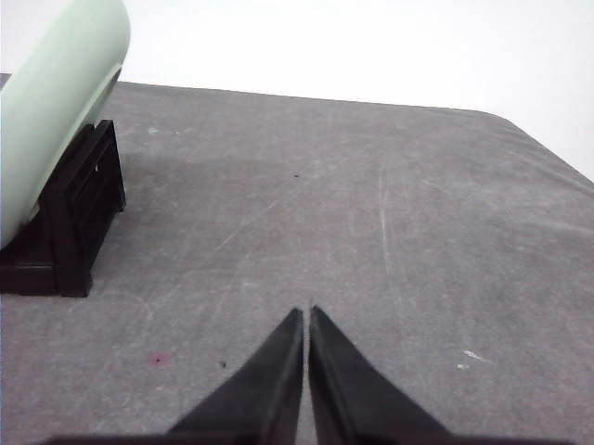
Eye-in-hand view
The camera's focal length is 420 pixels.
How far back from the lens is the spot at pixel x=111, y=214? Use a full sentence.
The depth at the spot at pixel x=111, y=214 is 34.7 cm.
How far back from the lens is the spot at pixel x=480, y=295? Use a full sentence.
The depth at the spot at pixel x=480, y=295 is 32.0 cm.
How far back from the lens is the spot at pixel x=203, y=346? Use a full sentence.
The depth at the spot at pixel x=203, y=346 is 25.6 cm.
How far back from the lens is the spot at pixel x=26, y=94? Use a full sentence.
The depth at the spot at pixel x=26, y=94 is 19.2 cm.
How far back from the lens is the spot at pixel x=241, y=219? Use a full sentence.
The depth at the spot at pixel x=241, y=219 is 37.5 cm.
How far back from the lens is the spot at pixel x=182, y=124? Use a full sentence.
The depth at the spot at pixel x=182, y=124 is 54.7 cm.
